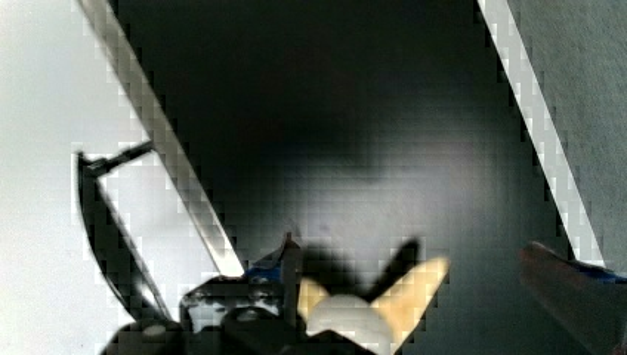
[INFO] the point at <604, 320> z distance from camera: 12.2 centimeters
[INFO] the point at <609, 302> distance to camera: 12.0 centimeters
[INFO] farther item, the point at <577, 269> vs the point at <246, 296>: the point at <577, 269>
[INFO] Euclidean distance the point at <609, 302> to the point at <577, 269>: 1.7 centimeters
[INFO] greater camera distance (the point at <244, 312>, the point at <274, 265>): the point at <274, 265>
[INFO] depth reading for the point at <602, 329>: 12.2 centimeters
